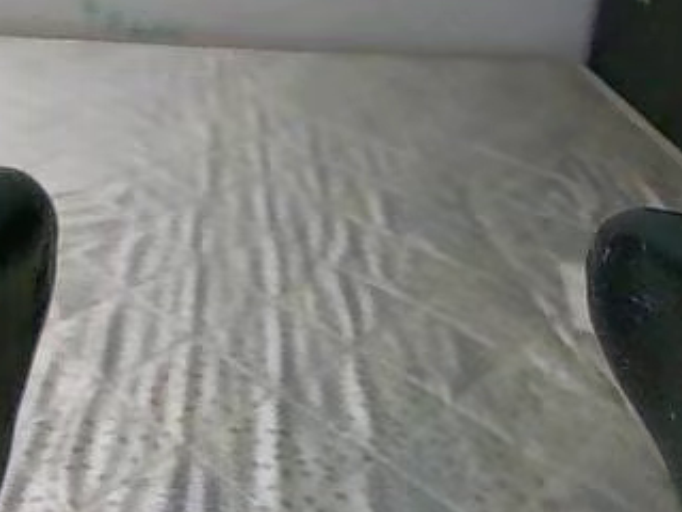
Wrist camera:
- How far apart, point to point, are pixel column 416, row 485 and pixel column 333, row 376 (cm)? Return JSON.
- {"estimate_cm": 12.4}
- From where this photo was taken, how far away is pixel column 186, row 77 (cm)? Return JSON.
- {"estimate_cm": 124.8}
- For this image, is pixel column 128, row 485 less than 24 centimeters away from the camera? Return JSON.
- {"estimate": false}
